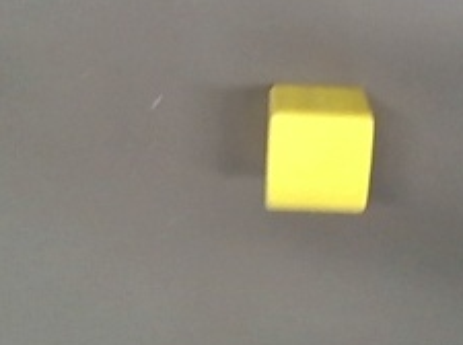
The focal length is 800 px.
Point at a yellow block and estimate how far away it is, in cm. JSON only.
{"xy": [322, 126], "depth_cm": 37.8}
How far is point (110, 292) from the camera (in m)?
0.459
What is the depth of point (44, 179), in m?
0.442
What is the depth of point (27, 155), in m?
0.438
